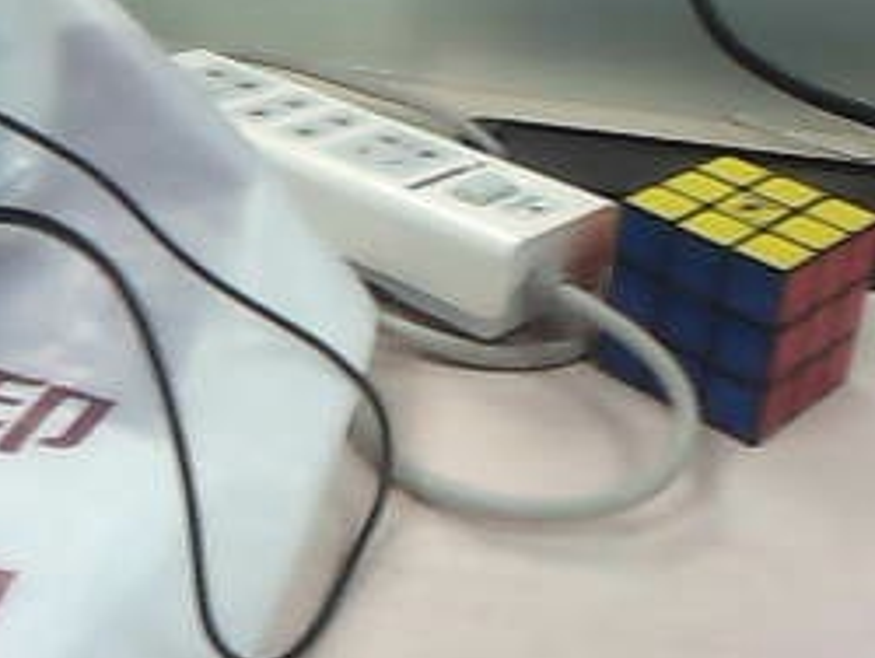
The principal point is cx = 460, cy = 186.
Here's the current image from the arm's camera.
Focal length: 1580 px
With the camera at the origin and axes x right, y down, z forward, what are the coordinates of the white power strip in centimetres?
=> (-2.5, -0.3, 49.5)
